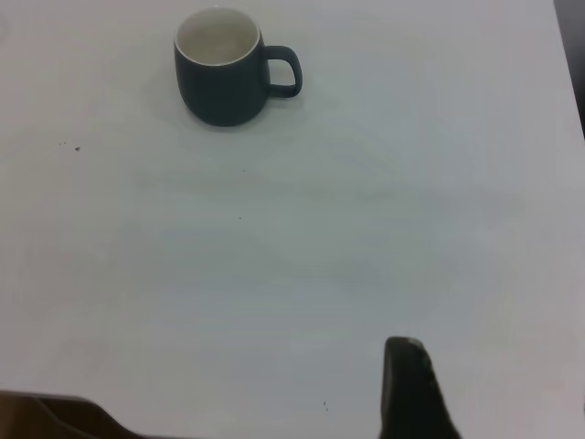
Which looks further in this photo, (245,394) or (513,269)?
(513,269)

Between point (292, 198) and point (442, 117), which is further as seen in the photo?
point (442, 117)

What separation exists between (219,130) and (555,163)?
34.0 centimetres

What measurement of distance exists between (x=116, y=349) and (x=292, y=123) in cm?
28.3

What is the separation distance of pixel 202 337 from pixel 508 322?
0.262 metres

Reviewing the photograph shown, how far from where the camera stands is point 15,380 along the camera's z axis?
0.458 metres

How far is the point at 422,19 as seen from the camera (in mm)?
658

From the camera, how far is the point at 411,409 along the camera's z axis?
0.312 ft

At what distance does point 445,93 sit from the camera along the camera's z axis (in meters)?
0.603

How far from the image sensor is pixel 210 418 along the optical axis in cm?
44.3

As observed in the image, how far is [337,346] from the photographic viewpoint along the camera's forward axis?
47.1 centimetres

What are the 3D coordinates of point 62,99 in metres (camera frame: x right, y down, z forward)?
(-0.241, -0.134, 0.602)

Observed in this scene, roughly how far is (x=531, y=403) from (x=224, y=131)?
0.378m

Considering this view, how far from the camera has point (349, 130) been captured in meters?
0.581

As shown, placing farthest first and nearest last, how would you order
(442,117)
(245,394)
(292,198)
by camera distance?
(442,117), (292,198), (245,394)

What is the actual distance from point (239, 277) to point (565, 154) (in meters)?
0.350

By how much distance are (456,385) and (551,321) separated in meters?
0.104

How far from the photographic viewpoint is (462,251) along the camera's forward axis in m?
0.512

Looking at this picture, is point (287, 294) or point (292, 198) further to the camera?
point (292, 198)

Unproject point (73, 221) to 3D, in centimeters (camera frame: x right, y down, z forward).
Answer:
(-20.2, -0.2, 52.9)

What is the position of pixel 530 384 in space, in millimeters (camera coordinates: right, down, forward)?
(197, 130, 455)

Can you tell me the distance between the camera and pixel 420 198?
540 mm

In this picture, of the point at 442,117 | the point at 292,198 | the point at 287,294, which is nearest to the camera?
the point at 287,294
